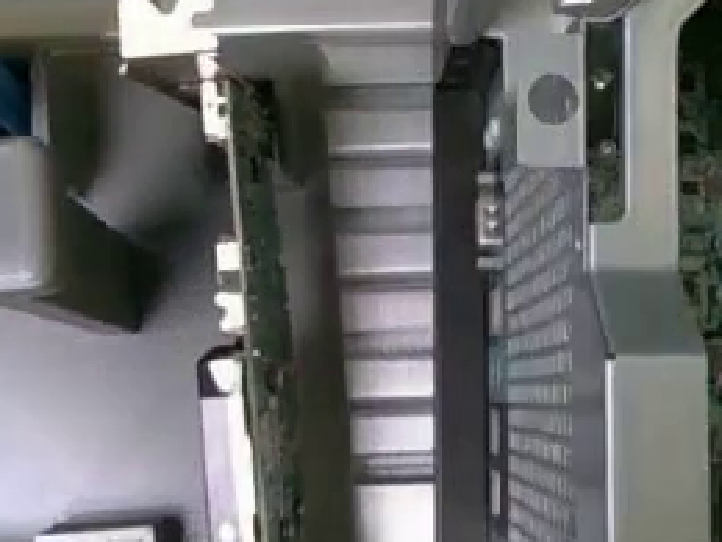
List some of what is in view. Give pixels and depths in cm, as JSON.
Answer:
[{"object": "computer case", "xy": [556, 393], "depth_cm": 22.2}]

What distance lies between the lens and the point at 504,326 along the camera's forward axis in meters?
0.300

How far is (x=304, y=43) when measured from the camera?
36.0cm

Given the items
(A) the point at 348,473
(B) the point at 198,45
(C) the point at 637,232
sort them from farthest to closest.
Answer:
(A) the point at 348,473, (B) the point at 198,45, (C) the point at 637,232

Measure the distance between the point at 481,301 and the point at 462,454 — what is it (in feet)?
0.154

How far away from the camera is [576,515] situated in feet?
0.648

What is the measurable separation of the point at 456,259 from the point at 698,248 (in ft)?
0.240

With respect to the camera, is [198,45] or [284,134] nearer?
[198,45]

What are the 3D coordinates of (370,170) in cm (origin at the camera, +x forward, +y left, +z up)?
(35.5, -0.3, 3.2)

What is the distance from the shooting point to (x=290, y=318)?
347 mm

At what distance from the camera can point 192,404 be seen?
1.112 ft

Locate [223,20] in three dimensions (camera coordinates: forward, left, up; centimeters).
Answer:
(36.2, 4.5, 8.1)

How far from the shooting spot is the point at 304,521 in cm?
33.5

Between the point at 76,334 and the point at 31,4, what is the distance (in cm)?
11.1

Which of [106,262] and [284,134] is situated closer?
[106,262]

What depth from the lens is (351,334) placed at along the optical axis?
0.348m

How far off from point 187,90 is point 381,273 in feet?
0.355

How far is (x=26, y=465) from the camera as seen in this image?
0.336 m
